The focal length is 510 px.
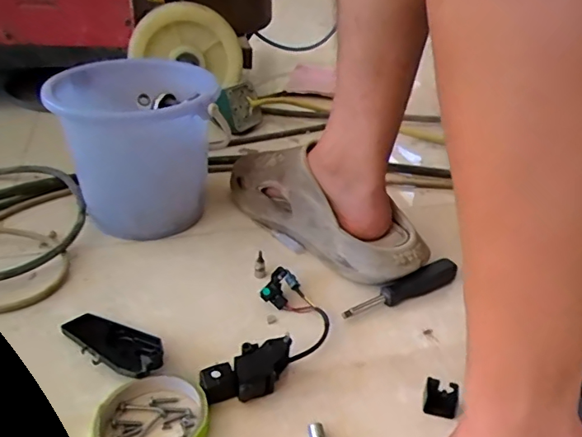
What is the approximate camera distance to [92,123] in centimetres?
51.6

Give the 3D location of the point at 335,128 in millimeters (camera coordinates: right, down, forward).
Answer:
(47, -96, 542)

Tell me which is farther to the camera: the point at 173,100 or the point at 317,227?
the point at 173,100

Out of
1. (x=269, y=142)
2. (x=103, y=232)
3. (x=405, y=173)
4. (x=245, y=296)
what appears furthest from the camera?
(x=269, y=142)

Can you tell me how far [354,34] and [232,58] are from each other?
0.532 m

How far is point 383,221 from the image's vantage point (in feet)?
1.885

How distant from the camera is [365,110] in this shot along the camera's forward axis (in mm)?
508

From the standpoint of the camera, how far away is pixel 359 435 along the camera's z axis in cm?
40.5

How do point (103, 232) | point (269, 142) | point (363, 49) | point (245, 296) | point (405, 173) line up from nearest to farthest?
point (363, 49), point (245, 296), point (103, 232), point (405, 173), point (269, 142)

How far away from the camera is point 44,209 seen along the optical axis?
67.0 centimetres

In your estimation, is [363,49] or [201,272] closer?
[363,49]

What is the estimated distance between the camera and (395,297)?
528mm

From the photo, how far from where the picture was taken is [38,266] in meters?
0.548

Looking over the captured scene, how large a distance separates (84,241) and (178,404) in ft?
0.860

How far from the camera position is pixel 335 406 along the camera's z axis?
1.391 feet

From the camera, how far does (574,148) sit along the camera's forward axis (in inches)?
7.36

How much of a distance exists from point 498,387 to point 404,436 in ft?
0.619

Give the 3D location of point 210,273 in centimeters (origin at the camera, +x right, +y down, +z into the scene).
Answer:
(-9.0, 6.2, 57.3)

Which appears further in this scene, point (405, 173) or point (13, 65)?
point (13, 65)

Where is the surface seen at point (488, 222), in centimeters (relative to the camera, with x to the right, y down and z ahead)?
(7.9, 0.1, 20.4)

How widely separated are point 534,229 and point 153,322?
0.384m

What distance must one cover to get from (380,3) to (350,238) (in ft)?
0.766
